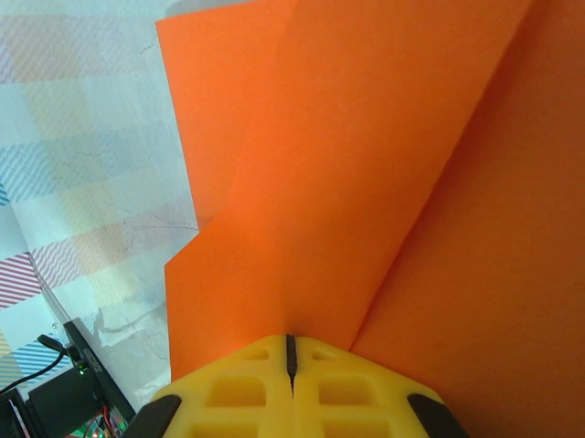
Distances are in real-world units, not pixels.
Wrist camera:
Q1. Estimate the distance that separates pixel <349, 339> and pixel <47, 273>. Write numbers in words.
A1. Five hundred seven millimetres

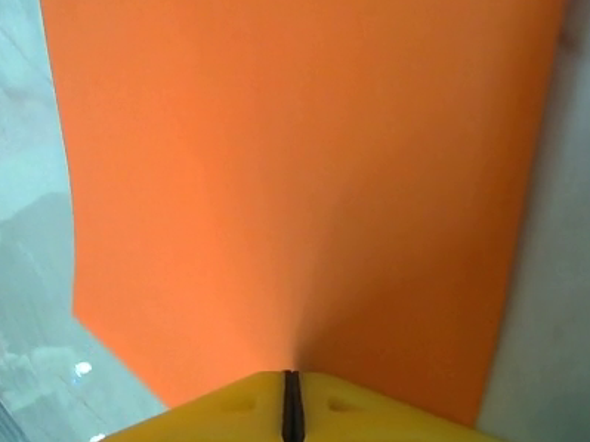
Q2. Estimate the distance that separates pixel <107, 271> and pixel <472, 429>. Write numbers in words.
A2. Ninety-one millimetres

